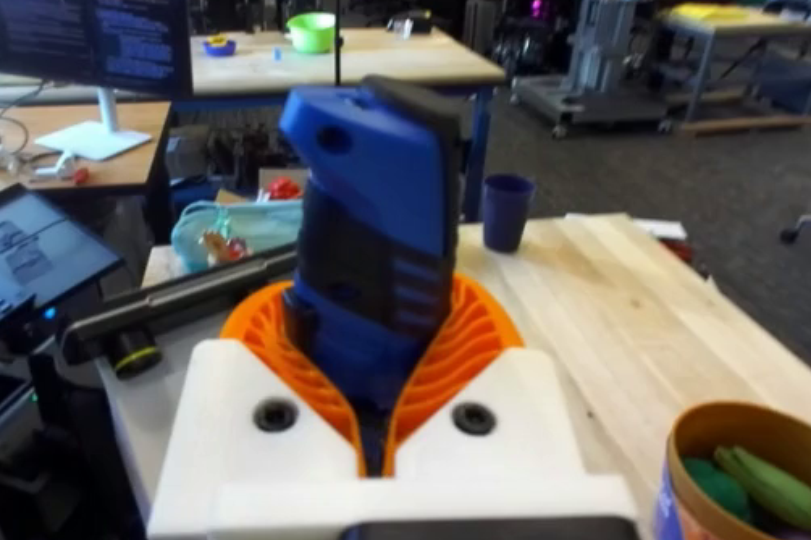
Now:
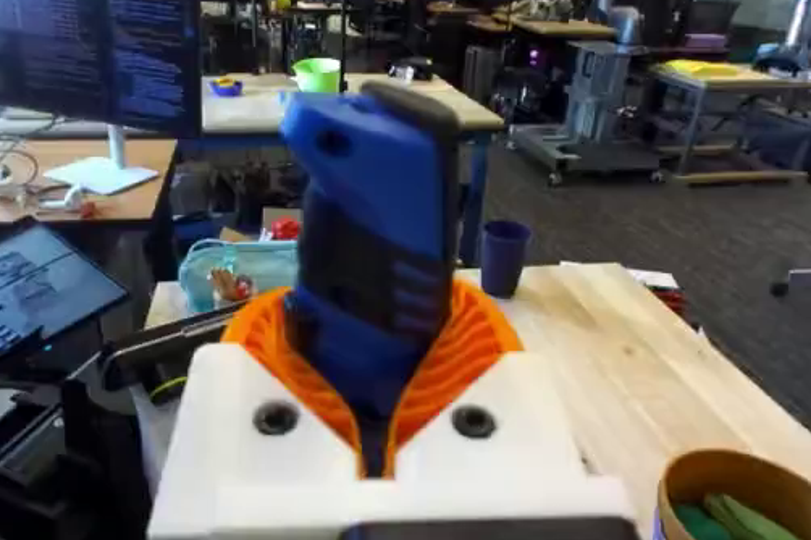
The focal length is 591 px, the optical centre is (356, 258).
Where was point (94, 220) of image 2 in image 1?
[87, 186]
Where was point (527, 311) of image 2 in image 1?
[531, 265]
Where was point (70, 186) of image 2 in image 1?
[61, 153]
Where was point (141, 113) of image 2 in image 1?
[129, 76]
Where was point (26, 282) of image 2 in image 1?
[18, 251]
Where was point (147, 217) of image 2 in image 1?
[142, 182]
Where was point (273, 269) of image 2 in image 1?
[268, 230]
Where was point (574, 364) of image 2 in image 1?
[579, 318]
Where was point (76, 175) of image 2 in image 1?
[67, 141]
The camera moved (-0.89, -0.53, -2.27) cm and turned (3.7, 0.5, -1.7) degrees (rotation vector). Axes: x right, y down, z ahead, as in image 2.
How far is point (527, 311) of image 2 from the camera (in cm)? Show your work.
Same point in image 1: (531, 265)
Lens distortion: small
Without the rotation = (531, 265) rotated by (-3.7, -0.5, 1.7) degrees = (525, 308)
Parallax in y = 308 - 311 = -3 px, too small to triangulate
Depth: about 89.5 cm
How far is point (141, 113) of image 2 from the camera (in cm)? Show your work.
Same point in image 1: (129, 76)
Lens distortion: small
Without the rotation = (129, 76) rotated by (-3.7, -0.5, 1.7) degrees = (132, 110)
Parallax in x = 132 - 141 = -9 px, too small to triangulate
Depth: about 141.0 cm
